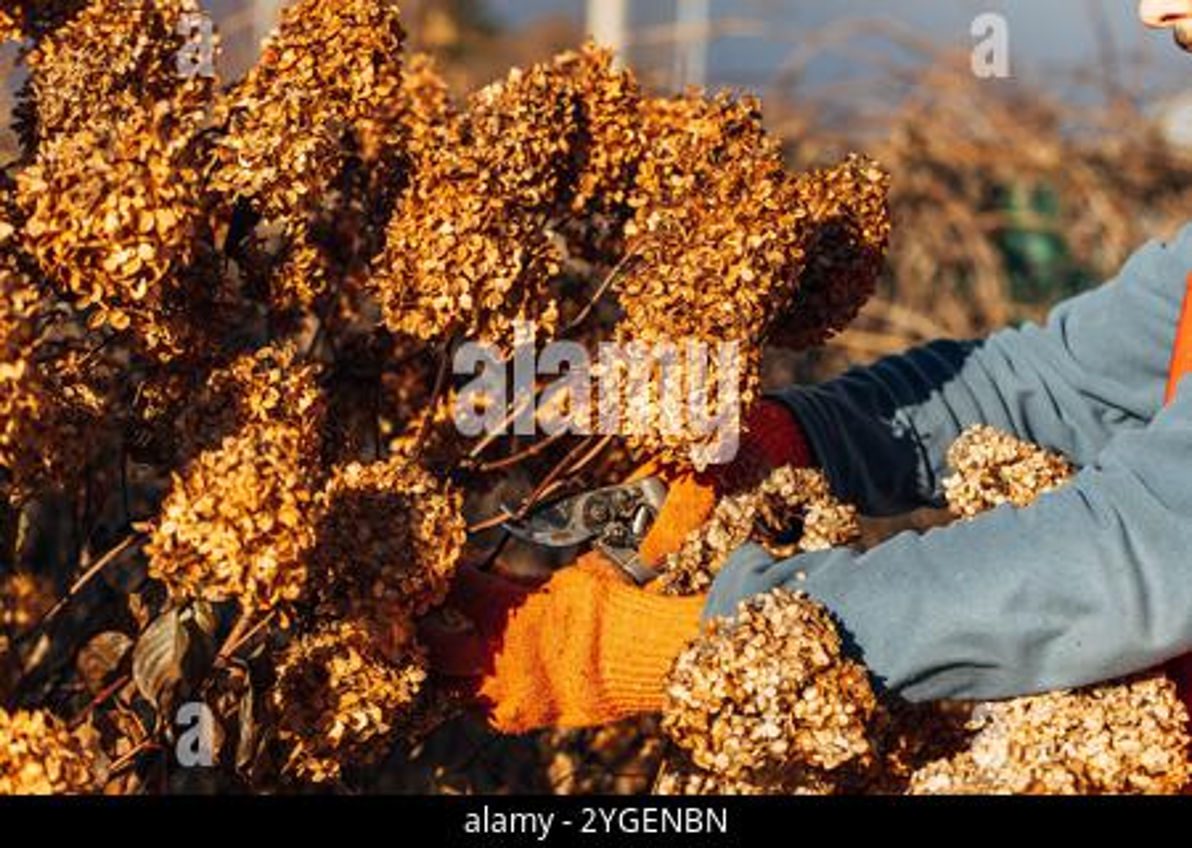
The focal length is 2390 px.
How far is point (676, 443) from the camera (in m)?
1.476
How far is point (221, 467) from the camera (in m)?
1.329
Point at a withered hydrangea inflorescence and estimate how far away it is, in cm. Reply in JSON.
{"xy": [735, 255], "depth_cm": 146.2}
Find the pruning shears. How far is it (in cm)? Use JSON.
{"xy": [599, 523], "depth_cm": 157.2}
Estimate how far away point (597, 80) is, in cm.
161.2
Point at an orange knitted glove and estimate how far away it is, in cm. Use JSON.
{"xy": [562, 647], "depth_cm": 148.4}
